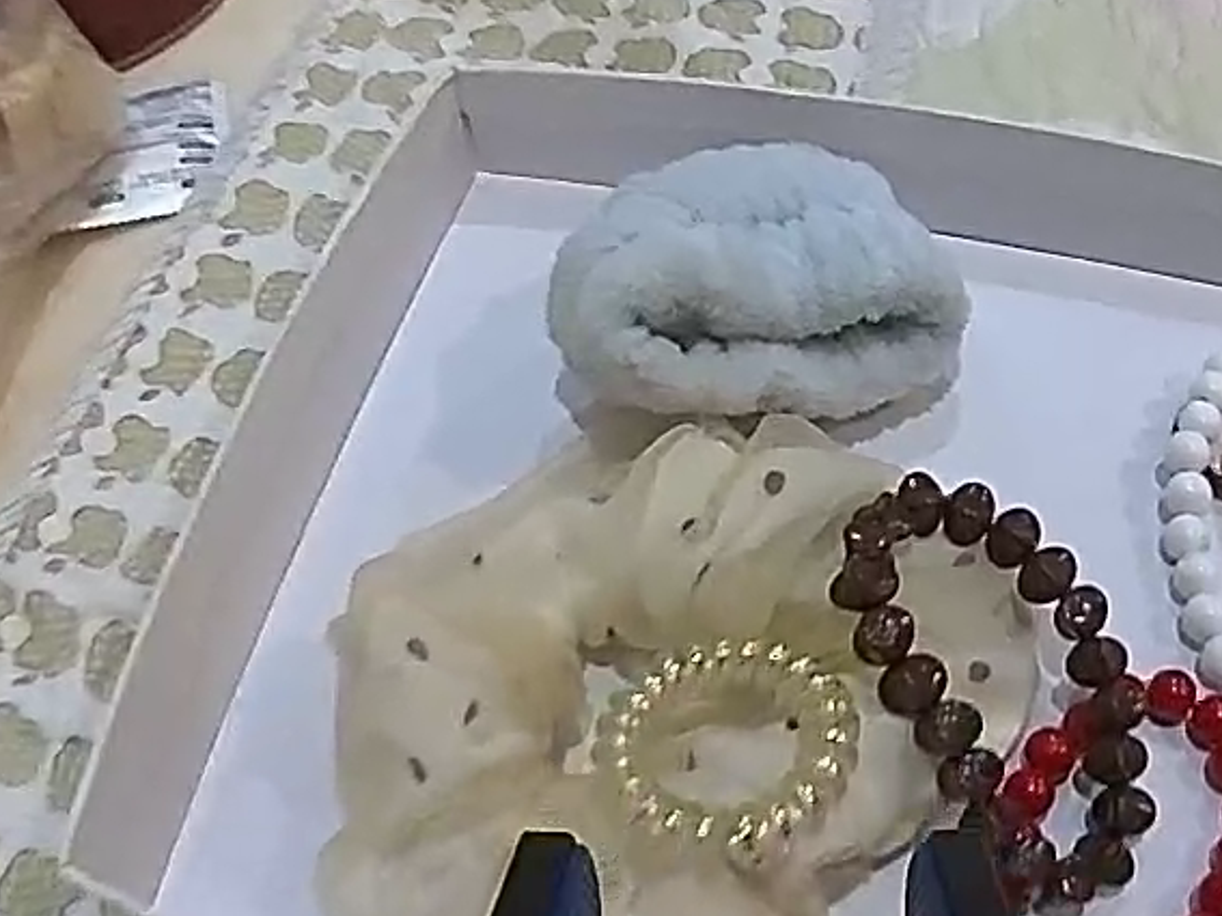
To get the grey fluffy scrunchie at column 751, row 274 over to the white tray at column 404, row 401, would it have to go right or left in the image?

Left.

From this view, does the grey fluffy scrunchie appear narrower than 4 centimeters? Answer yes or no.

No.

